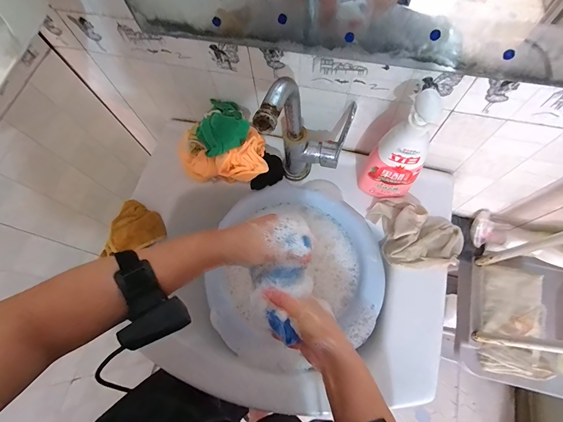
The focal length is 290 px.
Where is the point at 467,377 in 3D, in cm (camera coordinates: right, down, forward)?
(71.0, 63.6, 112.3)

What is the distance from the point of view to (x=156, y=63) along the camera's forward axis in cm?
48.9

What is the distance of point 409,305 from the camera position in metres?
0.473

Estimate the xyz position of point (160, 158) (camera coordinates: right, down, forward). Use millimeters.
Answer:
(-244, -106, 591)

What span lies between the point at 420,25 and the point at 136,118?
56.8 centimetres

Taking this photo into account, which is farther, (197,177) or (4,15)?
(197,177)

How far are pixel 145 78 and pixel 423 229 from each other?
21.93 inches

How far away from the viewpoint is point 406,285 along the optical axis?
0.483 meters

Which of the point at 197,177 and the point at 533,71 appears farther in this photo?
the point at 197,177

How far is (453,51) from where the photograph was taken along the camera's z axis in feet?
1.093

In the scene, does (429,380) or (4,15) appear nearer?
(4,15)

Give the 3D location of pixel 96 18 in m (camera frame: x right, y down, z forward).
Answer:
(-0.271, -0.282, 0.431)

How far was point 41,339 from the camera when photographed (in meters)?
0.257

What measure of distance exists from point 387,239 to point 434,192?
13.9 centimetres

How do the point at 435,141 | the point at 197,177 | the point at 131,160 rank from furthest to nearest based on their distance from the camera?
the point at 131,160 → the point at 197,177 → the point at 435,141

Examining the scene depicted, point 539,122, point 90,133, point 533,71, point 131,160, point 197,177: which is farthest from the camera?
point 131,160

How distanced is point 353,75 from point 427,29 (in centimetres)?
10.5

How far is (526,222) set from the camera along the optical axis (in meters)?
0.651

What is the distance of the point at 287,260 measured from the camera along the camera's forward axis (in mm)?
379

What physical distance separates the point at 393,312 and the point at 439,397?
36.49 inches

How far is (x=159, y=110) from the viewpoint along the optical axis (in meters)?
0.603

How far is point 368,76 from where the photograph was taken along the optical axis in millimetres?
404

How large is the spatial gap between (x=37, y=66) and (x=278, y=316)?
55.6cm
